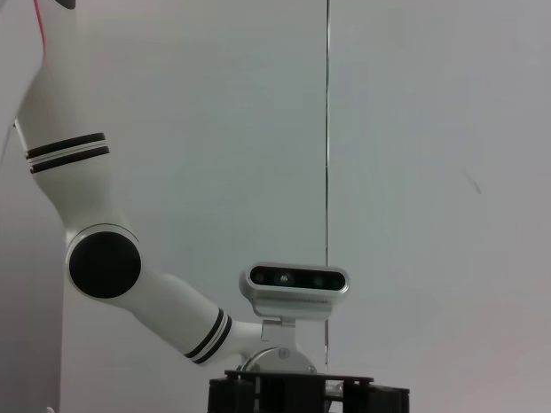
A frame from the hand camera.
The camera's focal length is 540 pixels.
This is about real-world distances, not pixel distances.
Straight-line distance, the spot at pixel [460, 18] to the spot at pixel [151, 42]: 19.1 in.
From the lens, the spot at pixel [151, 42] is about 33.0 in away.
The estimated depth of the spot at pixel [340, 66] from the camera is 33.3 in.
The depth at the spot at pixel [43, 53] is 17.4 in.
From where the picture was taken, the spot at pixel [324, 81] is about 33.2 in away.
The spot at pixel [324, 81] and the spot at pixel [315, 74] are 0.7 in apart.
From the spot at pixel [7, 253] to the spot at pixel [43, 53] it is 22.4 in.
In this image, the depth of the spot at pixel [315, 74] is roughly 33.2 in.
